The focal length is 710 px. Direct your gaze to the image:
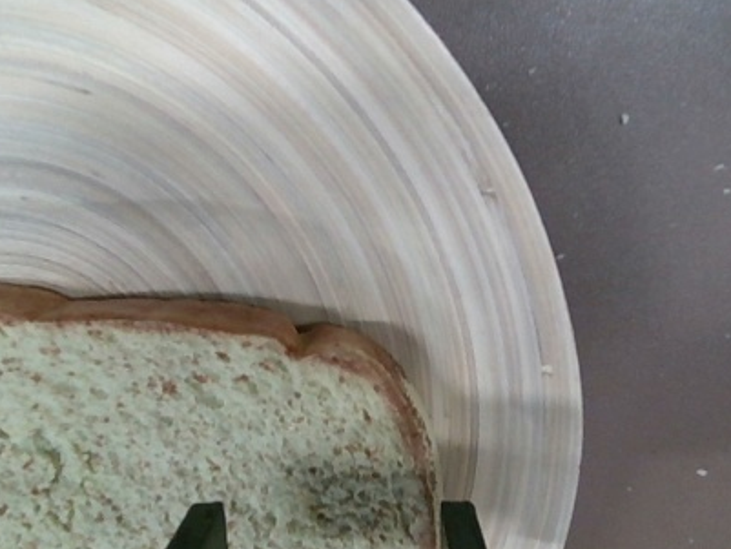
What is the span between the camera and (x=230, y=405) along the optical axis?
0.556 feet

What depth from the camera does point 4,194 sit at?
0.185 metres

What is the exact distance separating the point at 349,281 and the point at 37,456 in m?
0.092

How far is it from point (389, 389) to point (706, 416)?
10.3 cm

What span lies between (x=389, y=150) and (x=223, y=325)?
0.057 m

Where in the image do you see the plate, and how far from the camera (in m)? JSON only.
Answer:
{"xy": [155, 113], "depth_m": 0.170}

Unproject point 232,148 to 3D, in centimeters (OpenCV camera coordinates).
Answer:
(-3.2, -3.0, 17.0)

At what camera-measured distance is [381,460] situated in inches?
6.56

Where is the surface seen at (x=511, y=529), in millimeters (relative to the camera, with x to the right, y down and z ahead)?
(37, 64, 176)

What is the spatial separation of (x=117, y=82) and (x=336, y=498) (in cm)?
11.2

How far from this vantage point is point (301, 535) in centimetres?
17.5

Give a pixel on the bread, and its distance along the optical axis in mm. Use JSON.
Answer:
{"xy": [117, 424], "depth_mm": 175}

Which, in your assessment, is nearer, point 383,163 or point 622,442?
point 383,163

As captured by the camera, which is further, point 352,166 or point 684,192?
point 684,192

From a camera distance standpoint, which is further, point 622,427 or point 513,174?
point 622,427

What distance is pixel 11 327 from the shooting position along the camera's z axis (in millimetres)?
173

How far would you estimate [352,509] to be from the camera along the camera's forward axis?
0.562 feet

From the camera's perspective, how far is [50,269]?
0.191 m

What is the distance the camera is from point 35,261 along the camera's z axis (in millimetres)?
191
